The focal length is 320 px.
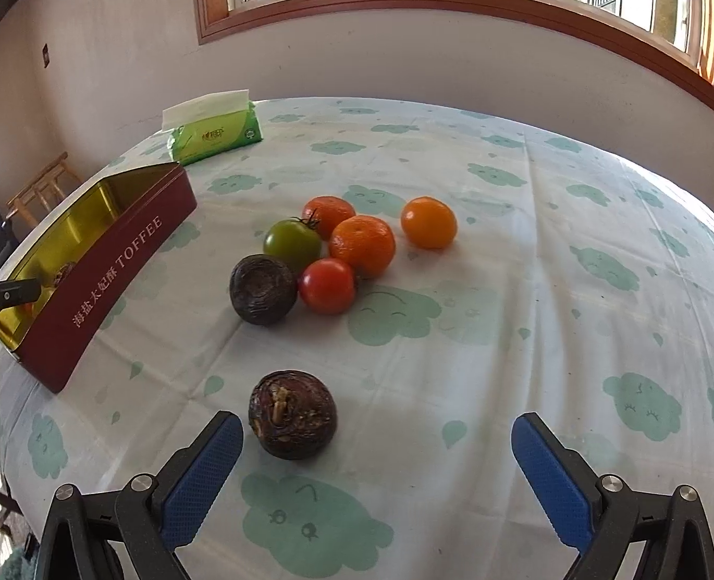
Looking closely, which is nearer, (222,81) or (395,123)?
(395,123)

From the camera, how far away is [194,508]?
0.216 ft

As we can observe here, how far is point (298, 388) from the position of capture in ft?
0.429

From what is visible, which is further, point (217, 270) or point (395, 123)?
point (395, 123)

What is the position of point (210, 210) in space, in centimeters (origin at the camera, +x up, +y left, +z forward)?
(8.1, 14.5, 28.8)

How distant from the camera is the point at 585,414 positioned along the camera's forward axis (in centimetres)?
12.8

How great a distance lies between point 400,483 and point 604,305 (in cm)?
18.4

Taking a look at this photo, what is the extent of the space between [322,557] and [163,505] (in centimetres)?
7.9

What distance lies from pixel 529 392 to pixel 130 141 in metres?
1.894

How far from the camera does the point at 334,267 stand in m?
0.175

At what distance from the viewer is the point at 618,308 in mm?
175

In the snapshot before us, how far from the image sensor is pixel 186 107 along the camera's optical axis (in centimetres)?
36.1

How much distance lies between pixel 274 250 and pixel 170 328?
0.291ft

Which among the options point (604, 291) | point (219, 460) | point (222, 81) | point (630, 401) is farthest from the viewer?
point (222, 81)

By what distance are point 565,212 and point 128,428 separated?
1.281 feet

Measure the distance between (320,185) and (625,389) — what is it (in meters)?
0.299

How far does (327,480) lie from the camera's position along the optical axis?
4.79 inches

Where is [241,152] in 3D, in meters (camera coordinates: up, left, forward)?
(0.193, 0.161, 0.397)

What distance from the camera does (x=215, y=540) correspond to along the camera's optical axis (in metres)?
0.100

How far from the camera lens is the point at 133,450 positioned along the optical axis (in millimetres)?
129

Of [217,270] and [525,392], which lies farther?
[217,270]

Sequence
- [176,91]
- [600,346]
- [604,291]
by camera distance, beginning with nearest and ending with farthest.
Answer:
[600,346] < [604,291] < [176,91]

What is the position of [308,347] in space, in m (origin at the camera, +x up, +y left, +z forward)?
(-0.031, 0.026, 0.172)
